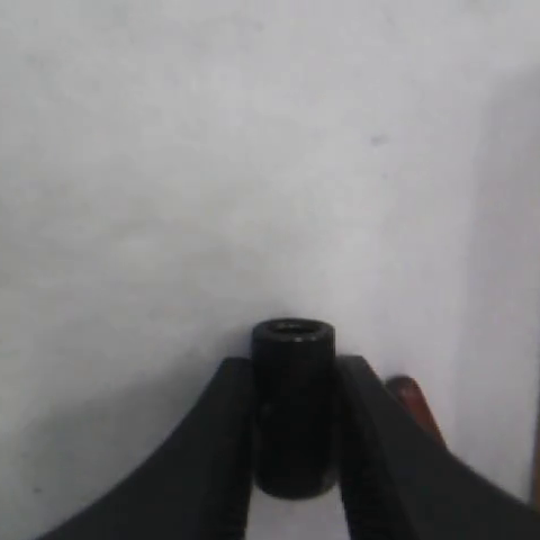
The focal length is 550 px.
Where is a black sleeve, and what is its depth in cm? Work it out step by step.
Pixel: (291, 407)
Opposite edges: (292, 318), (298, 499)
Span in the image = √((298 - 292)² + (499 - 318)²) = 181 px
True span ≈ 3.6 cm
Distance = focal length × true span / span in the image = 550 × 3.6 / 181 = 10.9 cm
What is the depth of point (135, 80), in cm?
10.5
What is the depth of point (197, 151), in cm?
11.1
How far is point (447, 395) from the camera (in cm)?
14.9
